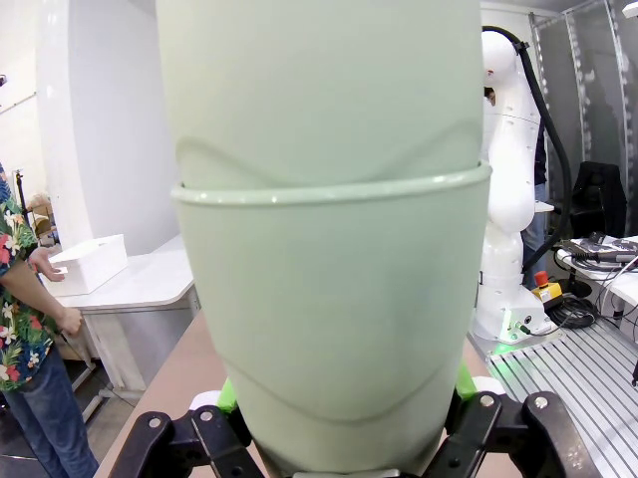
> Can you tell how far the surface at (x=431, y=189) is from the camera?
2.4 in
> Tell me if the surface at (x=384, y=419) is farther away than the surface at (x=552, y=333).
nope
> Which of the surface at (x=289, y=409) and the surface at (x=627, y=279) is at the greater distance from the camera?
the surface at (x=627, y=279)
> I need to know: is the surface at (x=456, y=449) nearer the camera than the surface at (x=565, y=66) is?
yep
